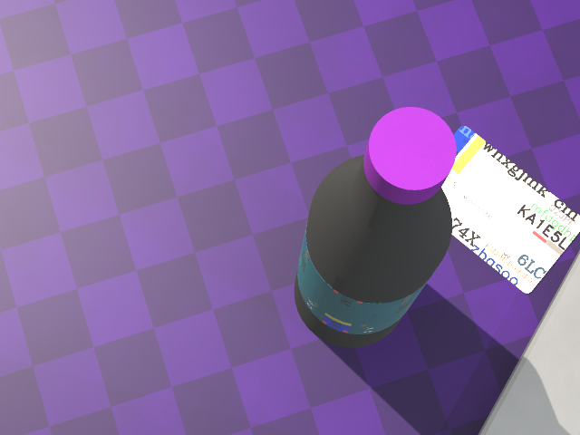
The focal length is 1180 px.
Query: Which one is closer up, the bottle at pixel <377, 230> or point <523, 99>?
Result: The bottle at pixel <377, 230>
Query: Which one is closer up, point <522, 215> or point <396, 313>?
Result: Point <396, 313>
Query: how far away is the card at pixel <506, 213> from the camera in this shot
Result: 0.637 metres
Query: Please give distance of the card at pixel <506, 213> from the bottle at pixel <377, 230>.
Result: 0.207 metres
